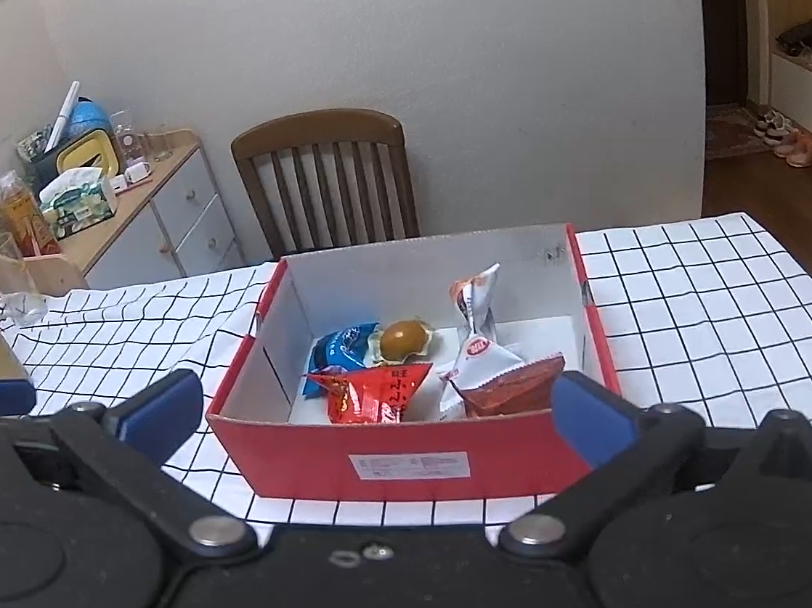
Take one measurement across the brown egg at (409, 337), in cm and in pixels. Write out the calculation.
True span ≈ 5.1 cm
Edges: (380, 349), (430, 330)
Span in the image = √((430 - 380)² + (349 - 330)²) = 53 px
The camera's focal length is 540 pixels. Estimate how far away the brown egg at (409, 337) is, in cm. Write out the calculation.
Distance = focal length · true span / span in the image = 540 · 5.1 / 53 = 52.0 cm
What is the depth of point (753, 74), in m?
2.403
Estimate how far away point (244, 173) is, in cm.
130.4
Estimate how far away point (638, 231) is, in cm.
59.8
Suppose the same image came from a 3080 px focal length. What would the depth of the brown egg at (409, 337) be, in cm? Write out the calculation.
Distance = focal length · true span / span in the image = 3080 · 5.1 / 53 = 296.4 cm
